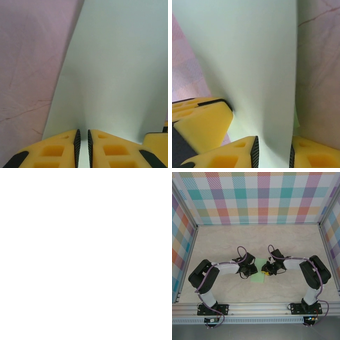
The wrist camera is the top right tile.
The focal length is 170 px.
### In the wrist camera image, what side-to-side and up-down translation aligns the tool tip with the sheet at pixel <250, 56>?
Left by 11 millimetres; up by 48 millimetres

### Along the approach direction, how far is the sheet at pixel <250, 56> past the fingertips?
11 millimetres

